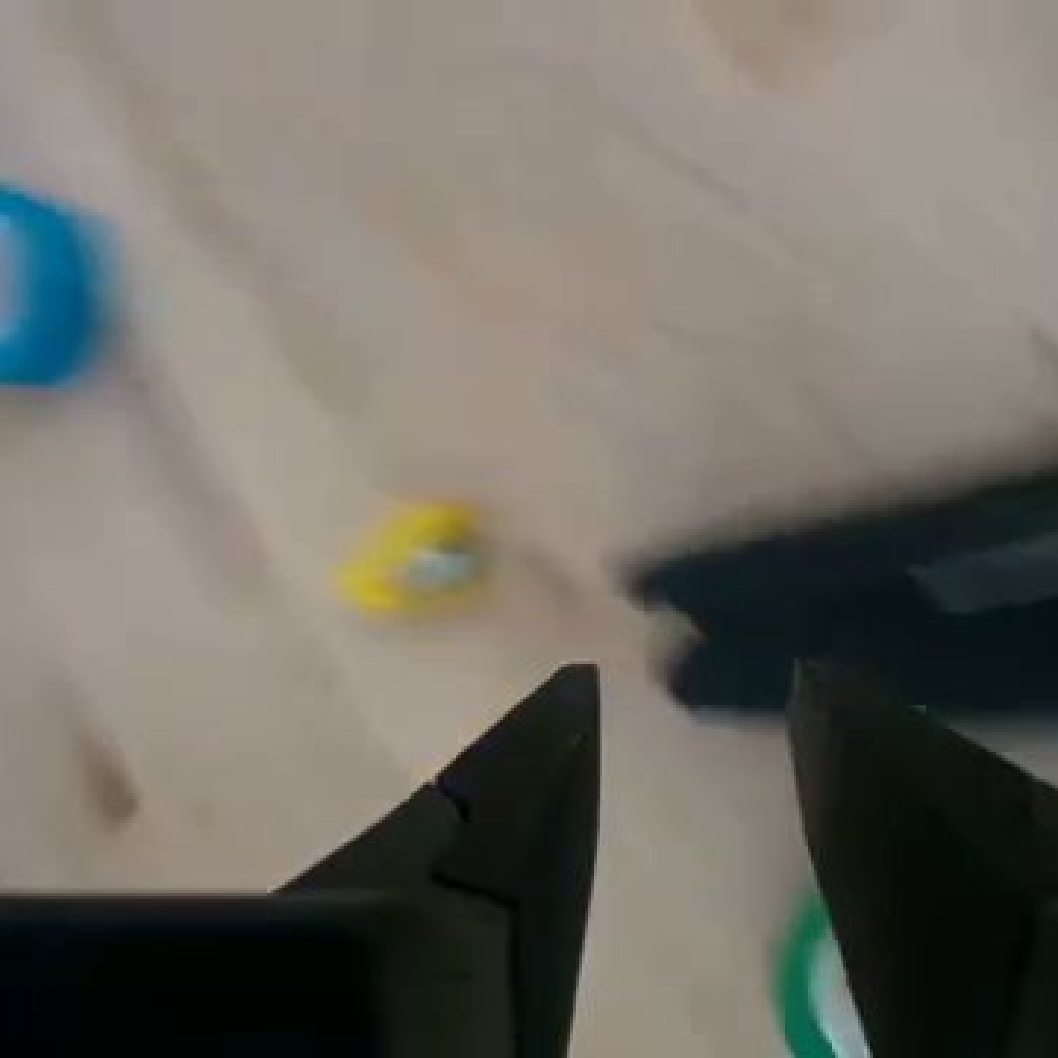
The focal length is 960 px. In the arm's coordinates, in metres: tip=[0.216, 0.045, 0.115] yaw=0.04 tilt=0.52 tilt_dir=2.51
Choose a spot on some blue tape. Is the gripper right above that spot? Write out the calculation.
Blue tape: at (24, 348)
Going straight down, the gripper lands at: (840, 605)
Error right in the image ≈ -0.249 m
Error up in the image ≈ 0.067 m
Image right, in the arm's axes = (cos(yaw), sin(yaw)) = (cos(0.04), sin(0.04)) = (0.999, 0.040)
Image up, in the arm's axes = (-sin(yaw), cos(yaw)) = (-0.040, 0.999)
Move = error right × image right + error up × image up = -0.249 × (0.999, 0.040) + 0.067 × (-0.040, 0.999) = (-0.251, 0.057) m
New position = tip + move = (0.216, 0.045) + (-0.251, 0.057) = (-0.035, 0.102) m
Distance to move = √((-0.251)² + 0.057²) = 0.257 m
Lined up (within 0.02 m)? 0.257 ≥ 0.02, so no
